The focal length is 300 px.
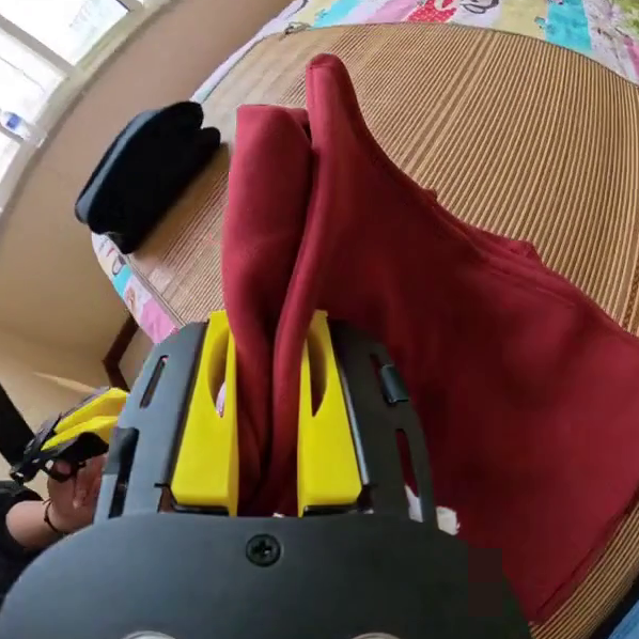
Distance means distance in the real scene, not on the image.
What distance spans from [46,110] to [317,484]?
1796 mm

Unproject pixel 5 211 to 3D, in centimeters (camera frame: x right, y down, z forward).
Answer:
(-146.8, -53.9, 84.1)

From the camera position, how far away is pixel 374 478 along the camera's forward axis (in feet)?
0.215

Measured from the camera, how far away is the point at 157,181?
613 mm

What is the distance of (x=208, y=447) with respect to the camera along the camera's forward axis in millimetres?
65

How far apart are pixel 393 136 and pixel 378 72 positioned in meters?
0.240

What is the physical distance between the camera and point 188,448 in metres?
0.064

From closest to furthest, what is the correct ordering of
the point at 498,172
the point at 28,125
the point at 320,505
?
the point at 320,505 < the point at 498,172 < the point at 28,125

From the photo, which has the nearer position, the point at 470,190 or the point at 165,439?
the point at 165,439

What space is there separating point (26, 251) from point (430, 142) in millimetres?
1736

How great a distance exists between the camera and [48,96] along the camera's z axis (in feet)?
2.672

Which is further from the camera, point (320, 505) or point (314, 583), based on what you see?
point (320, 505)

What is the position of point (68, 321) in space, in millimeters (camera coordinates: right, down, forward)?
(-1413, 12, 1304)

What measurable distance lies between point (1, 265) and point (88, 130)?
827 millimetres

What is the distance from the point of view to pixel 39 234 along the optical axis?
39.94 inches

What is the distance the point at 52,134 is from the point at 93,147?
8.97 inches

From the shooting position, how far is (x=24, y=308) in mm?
1083

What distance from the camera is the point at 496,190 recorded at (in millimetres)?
367

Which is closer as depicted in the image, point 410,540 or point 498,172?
point 410,540

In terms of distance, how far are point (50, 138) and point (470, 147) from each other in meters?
1.659

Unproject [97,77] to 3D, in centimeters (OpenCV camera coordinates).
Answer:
(-99.6, -119.1, 87.4)

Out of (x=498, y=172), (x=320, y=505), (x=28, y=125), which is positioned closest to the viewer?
(x=320, y=505)

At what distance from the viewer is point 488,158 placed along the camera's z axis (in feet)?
1.261
